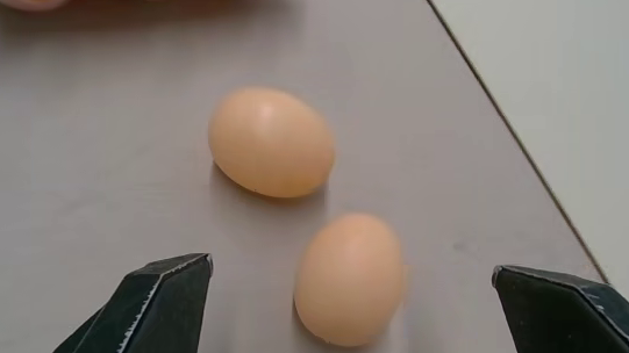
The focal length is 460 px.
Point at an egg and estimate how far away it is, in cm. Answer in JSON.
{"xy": [271, 142], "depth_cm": 15.3}
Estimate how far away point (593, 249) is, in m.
0.226
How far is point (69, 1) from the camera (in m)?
0.185
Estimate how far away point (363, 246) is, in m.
0.149
